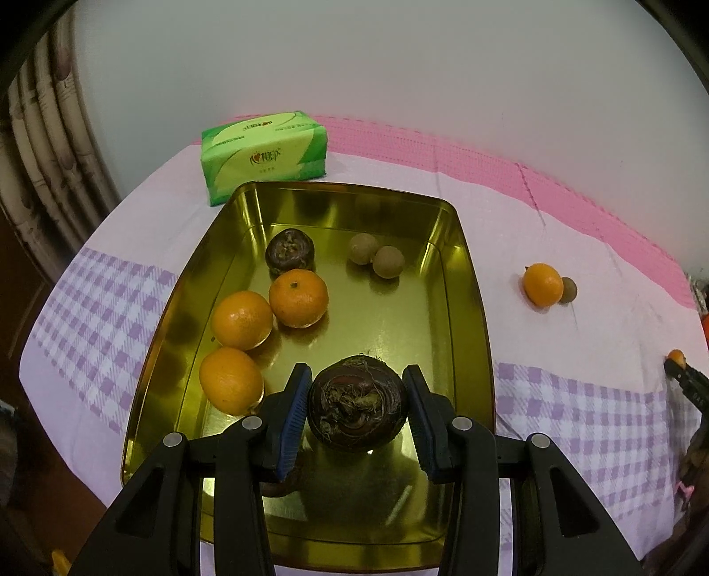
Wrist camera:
Estimate the offset from the camera to the green tissue pack in mm, expressed along x right, y down, z forward. [-78, -152, 233]
